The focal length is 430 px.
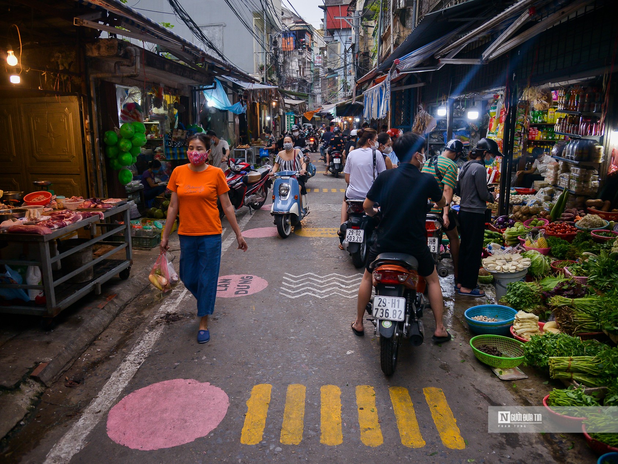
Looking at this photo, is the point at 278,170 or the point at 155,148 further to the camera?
the point at 155,148

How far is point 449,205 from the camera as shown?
18.6 feet

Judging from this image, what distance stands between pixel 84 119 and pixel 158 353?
4.43 metres

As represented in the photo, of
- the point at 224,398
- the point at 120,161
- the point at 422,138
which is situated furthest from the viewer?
the point at 120,161

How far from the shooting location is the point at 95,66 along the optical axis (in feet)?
22.8

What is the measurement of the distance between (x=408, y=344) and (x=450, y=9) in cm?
727

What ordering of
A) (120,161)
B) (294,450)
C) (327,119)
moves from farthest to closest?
(327,119) → (120,161) → (294,450)

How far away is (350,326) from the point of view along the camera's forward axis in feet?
16.3

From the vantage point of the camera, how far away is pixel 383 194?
13.8ft

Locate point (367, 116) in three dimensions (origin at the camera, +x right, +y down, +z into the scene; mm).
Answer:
(2488, -4912, 18498)

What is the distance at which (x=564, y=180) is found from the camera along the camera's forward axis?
804 centimetres

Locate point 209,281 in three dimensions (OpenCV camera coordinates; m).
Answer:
(-1.07, 0.53, 4.62)

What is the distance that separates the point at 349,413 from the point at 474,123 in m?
10.9

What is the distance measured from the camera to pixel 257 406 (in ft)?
11.5

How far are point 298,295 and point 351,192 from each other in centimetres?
206

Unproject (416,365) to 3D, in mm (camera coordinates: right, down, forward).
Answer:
(1028, 1274, 4181)

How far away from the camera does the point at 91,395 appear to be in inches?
146

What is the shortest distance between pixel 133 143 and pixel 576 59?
23.6 ft

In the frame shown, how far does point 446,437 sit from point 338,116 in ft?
92.5

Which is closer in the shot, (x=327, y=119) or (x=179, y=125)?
(x=179, y=125)

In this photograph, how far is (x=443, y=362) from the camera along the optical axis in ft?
13.9

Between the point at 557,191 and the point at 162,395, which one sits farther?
the point at 557,191

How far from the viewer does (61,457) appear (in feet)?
9.68
